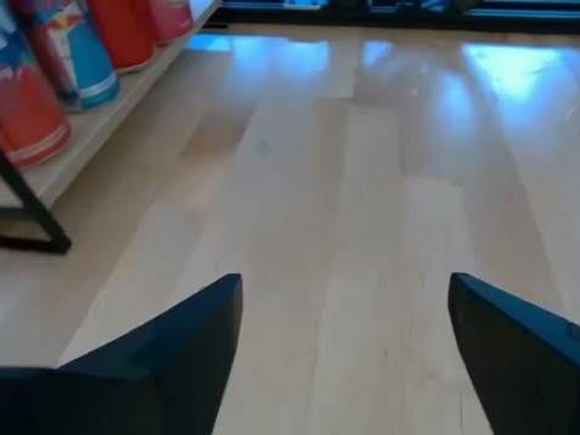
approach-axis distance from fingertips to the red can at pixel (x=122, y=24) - 25.1 centimeters.
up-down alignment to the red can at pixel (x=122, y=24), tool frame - 9.8 centimeters up.
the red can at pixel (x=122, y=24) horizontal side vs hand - Left.
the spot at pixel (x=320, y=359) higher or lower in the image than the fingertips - Lower.
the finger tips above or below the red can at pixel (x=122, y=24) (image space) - Below.
